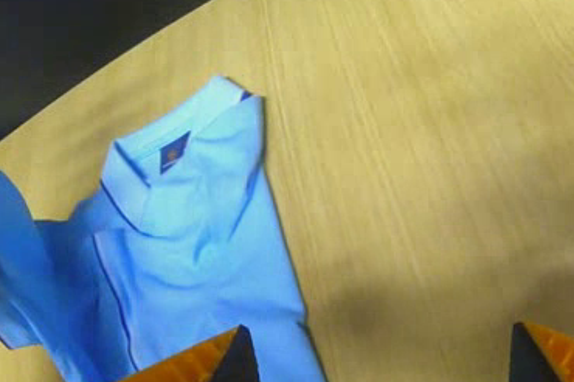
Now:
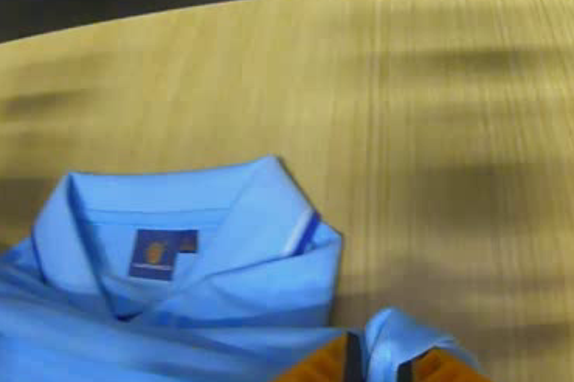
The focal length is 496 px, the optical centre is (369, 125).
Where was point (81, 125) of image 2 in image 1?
[113, 123]
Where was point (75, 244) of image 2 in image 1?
[130, 174]
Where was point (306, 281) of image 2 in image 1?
[249, 126]
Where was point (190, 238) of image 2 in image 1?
[187, 137]
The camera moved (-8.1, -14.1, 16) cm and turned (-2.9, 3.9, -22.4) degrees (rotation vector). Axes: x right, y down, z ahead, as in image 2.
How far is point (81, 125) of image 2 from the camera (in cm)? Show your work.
Match in image 1: (113, 123)
Lens distortion: too large to triangulate
Estimated depth ≈ 31.5 cm
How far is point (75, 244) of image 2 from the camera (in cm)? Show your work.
Match in image 1: (130, 174)
Lens distortion: too large to triangulate
Estimated depth ≈ 24.5 cm
